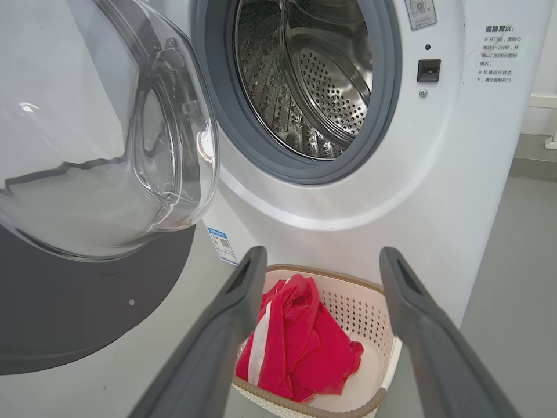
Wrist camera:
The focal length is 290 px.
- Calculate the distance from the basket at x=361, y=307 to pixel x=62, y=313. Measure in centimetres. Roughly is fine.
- ~44 cm.
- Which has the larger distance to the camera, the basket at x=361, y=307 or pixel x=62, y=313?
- The basket at x=361, y=307.
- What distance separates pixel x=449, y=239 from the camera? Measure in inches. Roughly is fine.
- ~14 in.
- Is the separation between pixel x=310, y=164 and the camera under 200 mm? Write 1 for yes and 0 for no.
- 0
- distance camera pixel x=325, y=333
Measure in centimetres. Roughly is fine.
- ~50 cm.
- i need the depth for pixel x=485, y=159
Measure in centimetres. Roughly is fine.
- ~29 cm.
